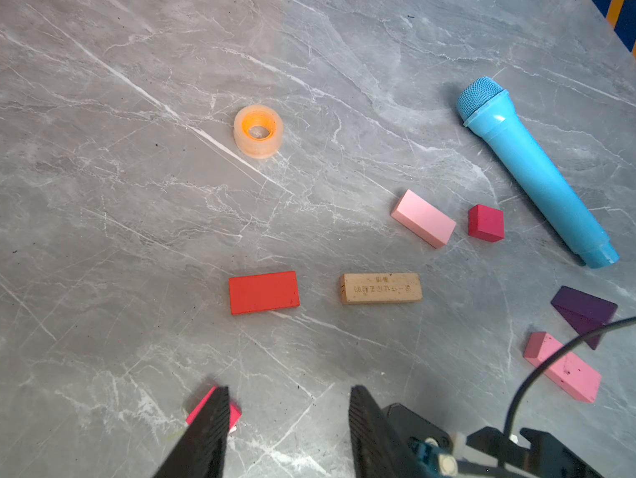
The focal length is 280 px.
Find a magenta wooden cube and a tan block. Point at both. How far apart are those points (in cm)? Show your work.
Magenta wooden cube: at (487, 228), depth ≈ 29.7 cm
Tan block: at (376, 287), depth ≈ 26.1 cm
Gap in the image plane ≈ 14.0 cm
Depth gap = 29.7 − 26.1 = 3.6 cm
Distance = √(gap in the image plane² + depth gap²) = √(14.0² + 3.6²) = 14.5 cm
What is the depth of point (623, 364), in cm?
28.7
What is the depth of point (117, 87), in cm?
30.7
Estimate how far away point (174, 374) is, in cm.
23.1
